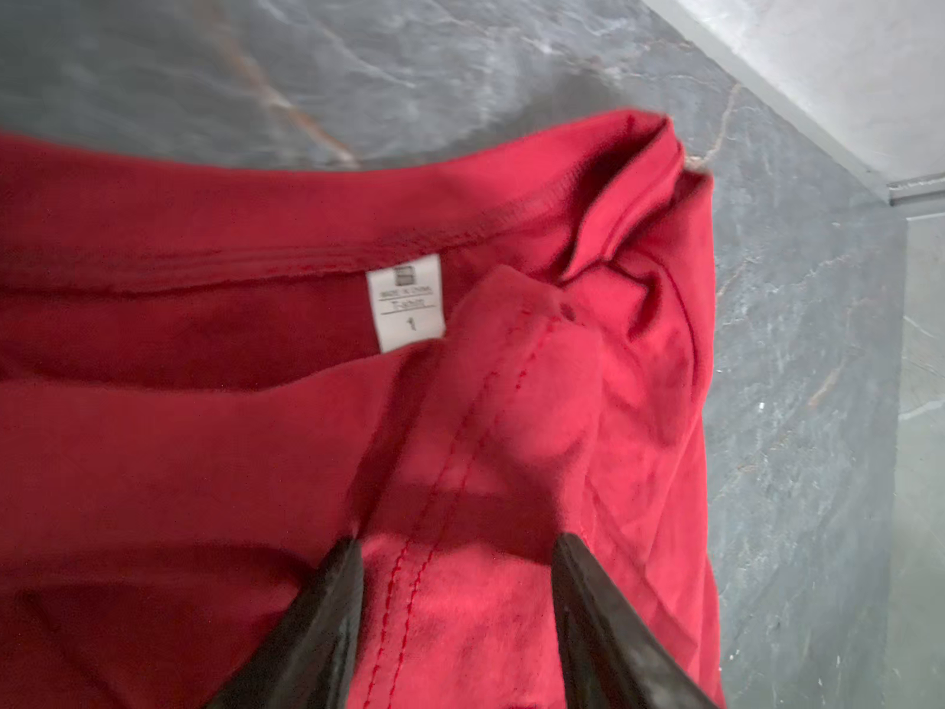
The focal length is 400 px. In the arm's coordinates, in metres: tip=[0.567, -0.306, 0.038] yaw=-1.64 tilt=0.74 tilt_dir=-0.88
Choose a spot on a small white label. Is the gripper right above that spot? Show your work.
Small white label: at (404, 289)
Where the gripper would land: (449, 565)
Offset right in the picture ≈ -0.007 m
Offset up in the picture ≈ 0.063 m
Picture right, in the arm's axes = (cos(yaw), sin(yaw)) = (cos(-1.64), sin(-1.64)) = (-0.069, -0.998)
Picture up, in the arm's axes = (-sin(yaw), cos(yaw)) = (0.998, -0.069)
Move = offset right × picture right + offset up × picture up = -0.007 × (-0.069, -0.998) + 0.063 × (0.998, -0.069) = (0.063, 0.003) m
Target = tip + move = (0.567, -0.306) + (0.063, 0.003) = (0.630, -0.303) m
Distance to move = √(0.063² + 0.003²) = 0.063 m
Lined up (within 0.02 m)? 0.063 ≥ 0.02, so no
